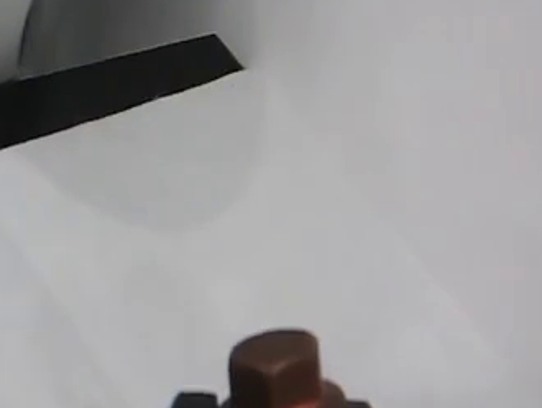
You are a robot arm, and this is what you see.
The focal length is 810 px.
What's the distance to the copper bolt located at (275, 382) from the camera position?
The estimated depth of the copper bolt located at (275, 382) from the camera is 0.108 metres.
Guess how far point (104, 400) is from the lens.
Point (104, 400) is at a depth of 0.415 metres.
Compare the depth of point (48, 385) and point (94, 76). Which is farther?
Given point (48, 385) and point (94, 76), the farther one from the lens is point (94, 76).
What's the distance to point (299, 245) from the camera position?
By my estimate, point (299, 245) is 0.555 metres from the camera.
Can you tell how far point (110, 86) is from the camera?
Point (110, 86) sits 0.589 metres from the camera.
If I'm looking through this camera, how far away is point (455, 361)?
Point (455, 361) is at a depth of 0.548 metres.
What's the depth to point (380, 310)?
The camera sees point (380, 310) at a depth of 0.547 metres.
